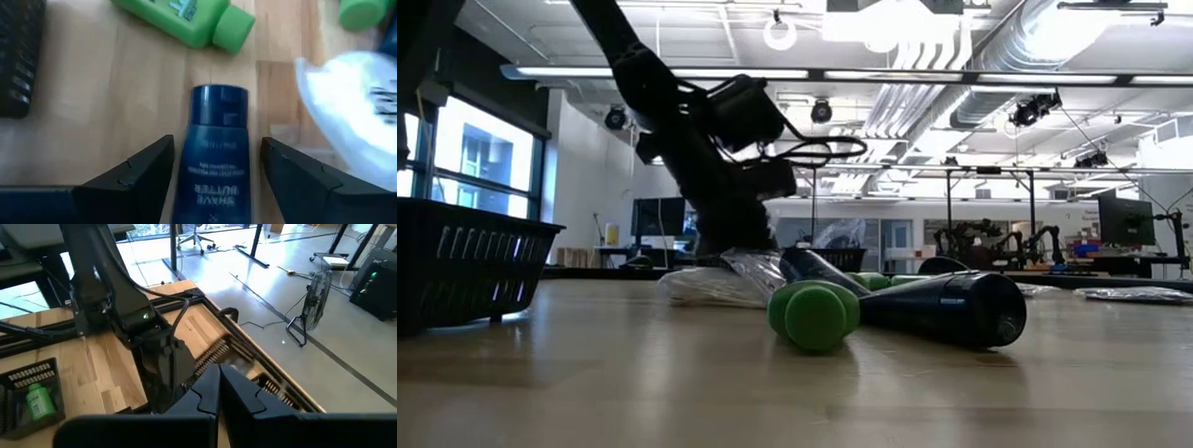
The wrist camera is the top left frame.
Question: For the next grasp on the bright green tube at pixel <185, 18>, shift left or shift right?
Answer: left

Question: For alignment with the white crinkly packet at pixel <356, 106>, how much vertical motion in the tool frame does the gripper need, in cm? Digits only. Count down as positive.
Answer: -3.0

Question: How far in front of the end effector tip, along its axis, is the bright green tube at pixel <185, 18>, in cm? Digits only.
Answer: 2.2

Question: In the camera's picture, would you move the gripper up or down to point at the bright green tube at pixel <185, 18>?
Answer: up

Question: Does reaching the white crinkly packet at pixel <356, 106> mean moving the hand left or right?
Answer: right

